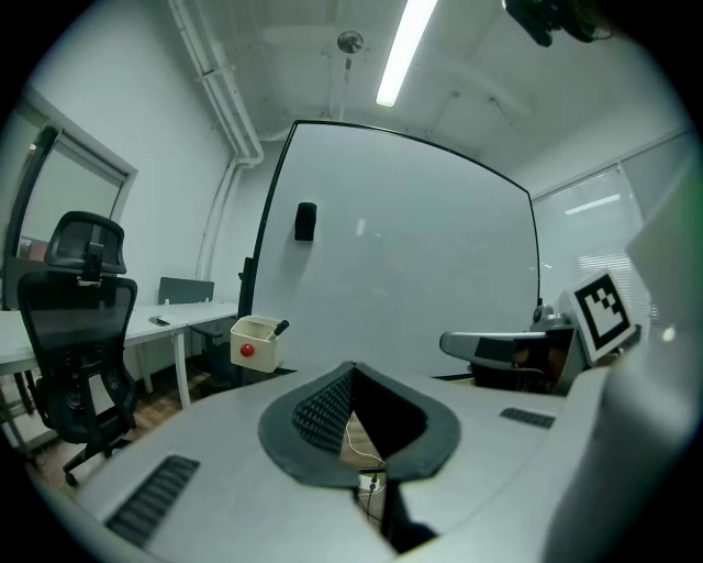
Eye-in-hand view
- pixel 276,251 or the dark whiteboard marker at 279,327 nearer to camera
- The dark whiteboard marker at 279,327.
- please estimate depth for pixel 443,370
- About 47.5cm.
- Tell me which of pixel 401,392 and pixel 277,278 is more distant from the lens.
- Pixel 277,278.
